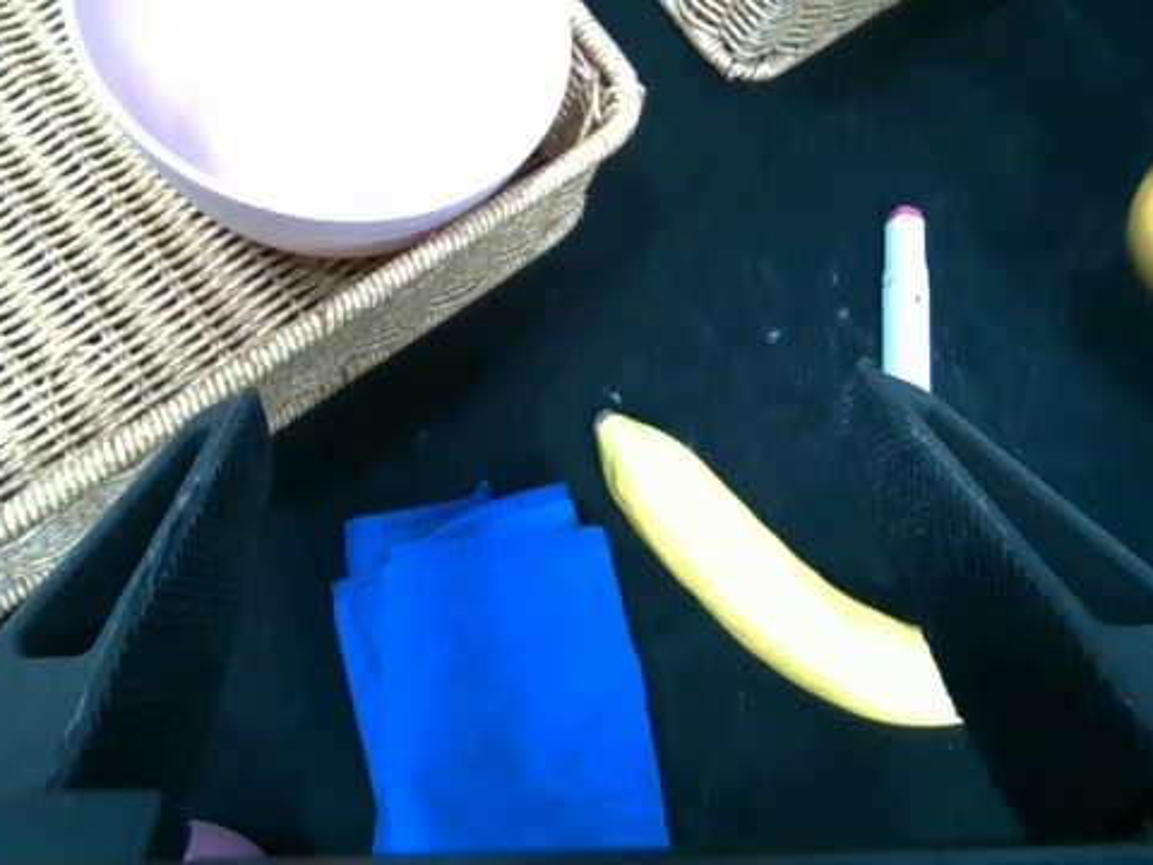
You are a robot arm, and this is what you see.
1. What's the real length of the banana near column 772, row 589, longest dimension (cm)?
15.1 cm.
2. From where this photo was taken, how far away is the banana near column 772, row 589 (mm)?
266 mm.
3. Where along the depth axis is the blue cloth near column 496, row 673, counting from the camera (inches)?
9.2 in.
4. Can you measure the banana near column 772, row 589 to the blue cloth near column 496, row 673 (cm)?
10.3 cm.
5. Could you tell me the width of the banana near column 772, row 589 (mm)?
36 mm.
